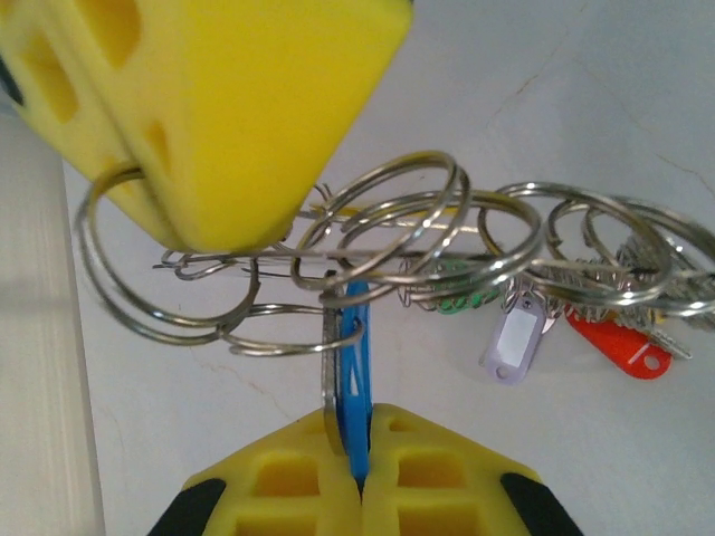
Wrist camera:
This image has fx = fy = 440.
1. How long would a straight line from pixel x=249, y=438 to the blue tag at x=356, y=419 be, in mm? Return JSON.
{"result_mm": 322}
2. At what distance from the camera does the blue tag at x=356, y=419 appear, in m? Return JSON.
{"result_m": 0.067}
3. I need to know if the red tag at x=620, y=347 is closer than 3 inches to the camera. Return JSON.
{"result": false}
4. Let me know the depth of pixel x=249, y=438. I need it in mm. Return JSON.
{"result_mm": 355}
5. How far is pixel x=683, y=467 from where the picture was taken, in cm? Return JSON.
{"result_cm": 18.5}
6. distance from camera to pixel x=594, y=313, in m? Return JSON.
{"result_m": 0.205}
